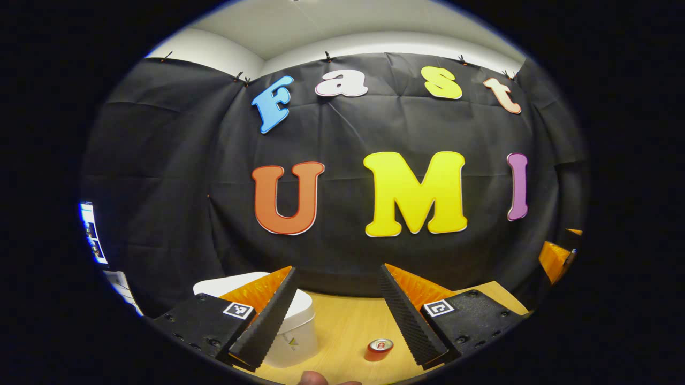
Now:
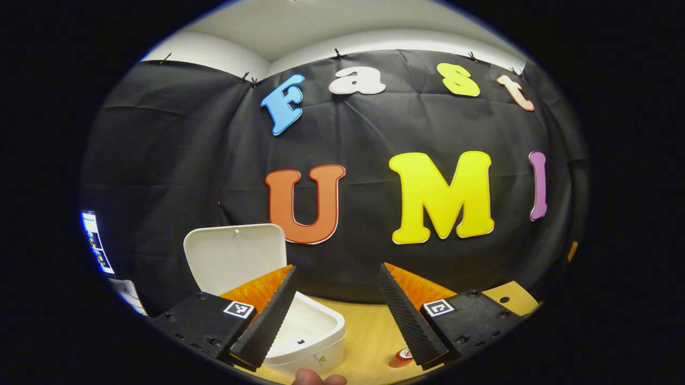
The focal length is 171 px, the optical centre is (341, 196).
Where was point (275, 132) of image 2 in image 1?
[263, 131]
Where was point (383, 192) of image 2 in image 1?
[358, 188]
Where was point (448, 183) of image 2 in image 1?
[420, 180]
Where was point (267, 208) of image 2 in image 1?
[252, 201]
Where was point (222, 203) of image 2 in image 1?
[211, 196]
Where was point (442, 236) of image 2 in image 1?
[413, 231]
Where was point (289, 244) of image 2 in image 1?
[272, 235]
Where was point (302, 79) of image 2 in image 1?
[291, 80]
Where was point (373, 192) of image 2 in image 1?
[348, 188]
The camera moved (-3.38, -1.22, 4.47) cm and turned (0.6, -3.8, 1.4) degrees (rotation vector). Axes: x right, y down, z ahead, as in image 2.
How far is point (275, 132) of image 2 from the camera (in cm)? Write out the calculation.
Match in image 1: (263, 131)
Lens distortion: too large to triangulate
Depth ≈ 61.9 cm
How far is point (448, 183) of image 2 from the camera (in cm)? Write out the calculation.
Match in image 1: (420, 180)
Lens distortion: too large to triangulate
Depth ≈ 41.2 cm
